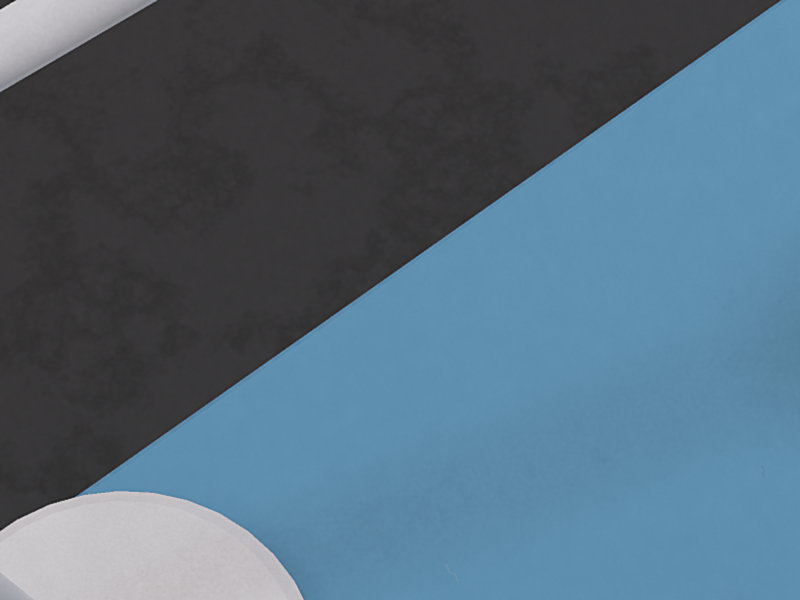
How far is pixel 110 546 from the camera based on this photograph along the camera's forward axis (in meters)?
0.765

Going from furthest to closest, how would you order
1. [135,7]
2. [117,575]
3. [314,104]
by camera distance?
[314,104] → [117,575] → [135,7]

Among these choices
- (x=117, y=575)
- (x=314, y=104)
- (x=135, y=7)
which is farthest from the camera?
(x=314, y=104)

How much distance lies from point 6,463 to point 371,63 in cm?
39.4

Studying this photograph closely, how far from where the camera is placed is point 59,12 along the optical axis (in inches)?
16.58

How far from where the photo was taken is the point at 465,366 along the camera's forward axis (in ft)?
2.655

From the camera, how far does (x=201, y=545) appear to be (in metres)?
0.765

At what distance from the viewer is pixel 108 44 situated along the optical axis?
183.3cm

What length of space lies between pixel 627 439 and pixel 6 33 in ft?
1.345

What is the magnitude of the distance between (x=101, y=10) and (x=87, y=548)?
368mm

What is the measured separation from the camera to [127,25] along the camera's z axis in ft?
6.037

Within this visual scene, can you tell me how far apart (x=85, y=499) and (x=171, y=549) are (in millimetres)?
32

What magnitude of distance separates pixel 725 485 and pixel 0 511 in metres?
0.967

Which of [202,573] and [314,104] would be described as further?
[314,104]

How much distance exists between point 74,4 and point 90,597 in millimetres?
367

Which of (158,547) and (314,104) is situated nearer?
(158,547)

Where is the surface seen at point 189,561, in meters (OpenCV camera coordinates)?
(-0.064, 0.079, 0.763)

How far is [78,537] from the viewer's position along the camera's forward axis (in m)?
0.766

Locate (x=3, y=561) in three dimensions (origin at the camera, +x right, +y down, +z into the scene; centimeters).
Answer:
(-12.0, 7.9, 76.3)

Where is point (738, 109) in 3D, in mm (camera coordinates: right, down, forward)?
(114, -64, 848)

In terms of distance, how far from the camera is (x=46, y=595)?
75.9cm

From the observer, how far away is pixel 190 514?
0.769 m
